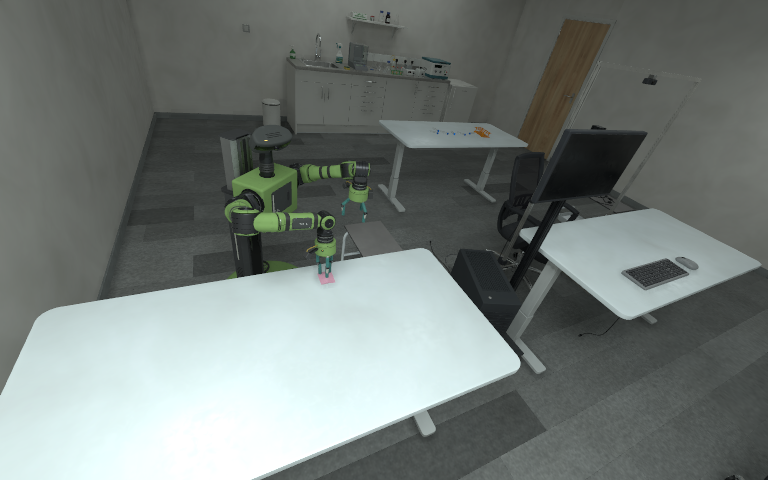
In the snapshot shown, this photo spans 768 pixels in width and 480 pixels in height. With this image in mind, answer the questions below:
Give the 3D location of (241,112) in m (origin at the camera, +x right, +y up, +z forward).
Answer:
(-2.125, 1.901, 4.758)

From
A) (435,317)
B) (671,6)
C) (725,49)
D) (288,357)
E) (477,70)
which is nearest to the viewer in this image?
(288,357)

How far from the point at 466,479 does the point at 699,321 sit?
258.3 centimetres

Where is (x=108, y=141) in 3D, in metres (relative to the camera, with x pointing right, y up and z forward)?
(-2.078, 0.743, 2.407)

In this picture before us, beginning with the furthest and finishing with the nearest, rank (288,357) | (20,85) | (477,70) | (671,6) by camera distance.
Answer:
(477,70) → (671,6) → (20,85) → (288,357)

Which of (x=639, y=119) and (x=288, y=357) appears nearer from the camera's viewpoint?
(x=288, y=357)

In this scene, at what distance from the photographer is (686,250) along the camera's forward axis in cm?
202.7

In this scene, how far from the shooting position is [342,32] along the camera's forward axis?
468.5 cm

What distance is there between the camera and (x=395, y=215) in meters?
3.28

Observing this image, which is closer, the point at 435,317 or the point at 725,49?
the point at 435,317

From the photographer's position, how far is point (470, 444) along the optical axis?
160.0cm

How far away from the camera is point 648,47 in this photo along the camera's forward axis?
4096mm

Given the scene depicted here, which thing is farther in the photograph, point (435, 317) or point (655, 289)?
point (655, 289)

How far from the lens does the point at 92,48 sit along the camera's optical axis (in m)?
2.35

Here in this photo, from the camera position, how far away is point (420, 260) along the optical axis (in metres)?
1.52

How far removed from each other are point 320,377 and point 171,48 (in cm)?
483.4

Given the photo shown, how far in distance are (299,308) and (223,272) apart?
1379 millimetres

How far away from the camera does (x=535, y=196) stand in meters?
1.39

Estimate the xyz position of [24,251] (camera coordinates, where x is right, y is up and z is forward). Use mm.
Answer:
(-1439, -46, 1277)

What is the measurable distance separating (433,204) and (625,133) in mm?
2288

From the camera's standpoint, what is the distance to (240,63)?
4.40 metres

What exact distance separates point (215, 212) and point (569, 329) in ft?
9.98

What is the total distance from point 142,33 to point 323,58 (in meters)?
2.22
